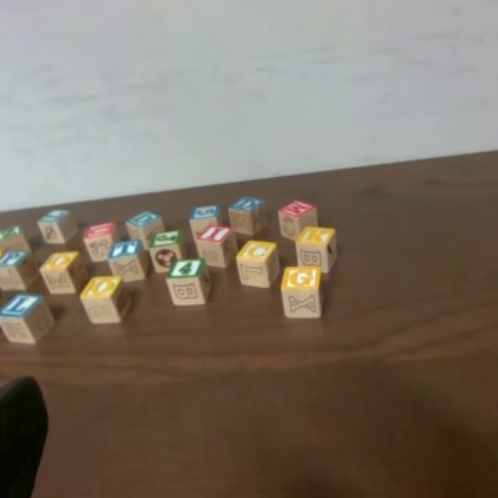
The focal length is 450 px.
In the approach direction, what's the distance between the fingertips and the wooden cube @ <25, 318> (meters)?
That'd be 0.240 m.

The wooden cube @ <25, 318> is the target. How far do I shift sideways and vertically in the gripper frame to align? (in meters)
The gripper should go 0.199 m left and 0.138 m down.

